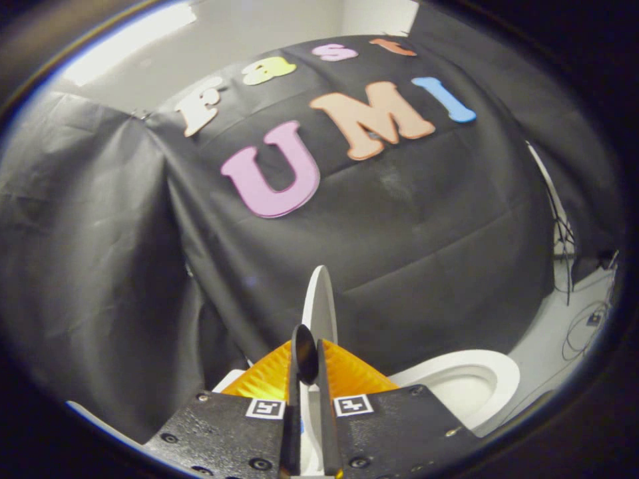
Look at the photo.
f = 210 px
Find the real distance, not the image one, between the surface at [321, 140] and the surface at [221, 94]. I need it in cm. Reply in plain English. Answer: Estimated: 61 cm.
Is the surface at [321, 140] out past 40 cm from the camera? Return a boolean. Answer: true
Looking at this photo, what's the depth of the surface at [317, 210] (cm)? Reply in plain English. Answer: It's about 58 cm away.
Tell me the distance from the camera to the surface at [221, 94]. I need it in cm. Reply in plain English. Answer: Roughly 66 cm from the viewpoint.
